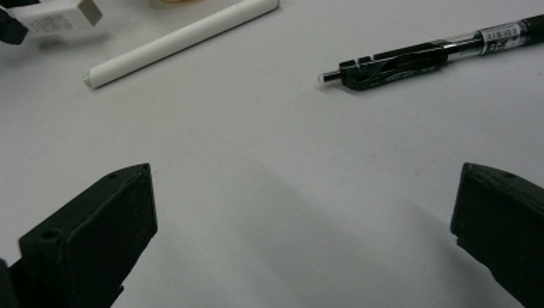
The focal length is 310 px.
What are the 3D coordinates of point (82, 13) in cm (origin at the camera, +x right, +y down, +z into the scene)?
(-14.0, -10.4, 22.5)

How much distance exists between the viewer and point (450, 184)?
0.381 feet

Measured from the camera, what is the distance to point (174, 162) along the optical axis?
6.20 inches

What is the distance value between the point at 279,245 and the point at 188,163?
0.07 metres

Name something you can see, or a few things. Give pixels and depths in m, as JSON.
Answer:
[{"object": "pen", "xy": [441, 49], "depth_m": 0.143}]

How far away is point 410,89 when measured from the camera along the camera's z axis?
0.480 ft

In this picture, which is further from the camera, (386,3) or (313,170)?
(386,3)

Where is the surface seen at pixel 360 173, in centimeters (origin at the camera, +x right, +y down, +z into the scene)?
(3.7, 0.8, 12.8)

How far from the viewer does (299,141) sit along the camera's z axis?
14.5 centimetres

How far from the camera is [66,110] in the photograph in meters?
0.21

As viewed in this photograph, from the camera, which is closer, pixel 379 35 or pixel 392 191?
pixel 392 191

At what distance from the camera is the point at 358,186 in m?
0.12

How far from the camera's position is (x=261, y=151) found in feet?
0.48

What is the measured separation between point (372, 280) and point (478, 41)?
0.395 feet

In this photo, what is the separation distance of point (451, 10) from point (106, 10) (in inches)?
11.21

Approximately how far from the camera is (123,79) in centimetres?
21.2

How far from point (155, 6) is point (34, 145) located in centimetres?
14.9
